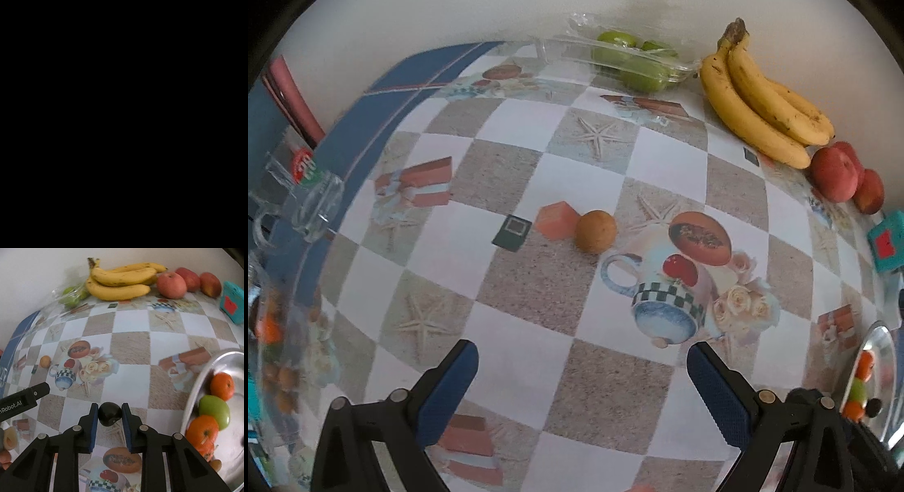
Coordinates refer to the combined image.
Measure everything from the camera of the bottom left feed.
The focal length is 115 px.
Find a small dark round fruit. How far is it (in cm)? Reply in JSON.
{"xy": [109, 413], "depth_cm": 11.5}
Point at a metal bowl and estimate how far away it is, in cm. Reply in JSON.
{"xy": [198, 380], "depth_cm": 10.0}
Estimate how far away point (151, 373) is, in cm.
15.4
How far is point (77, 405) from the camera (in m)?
0.175
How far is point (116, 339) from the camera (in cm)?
19.3
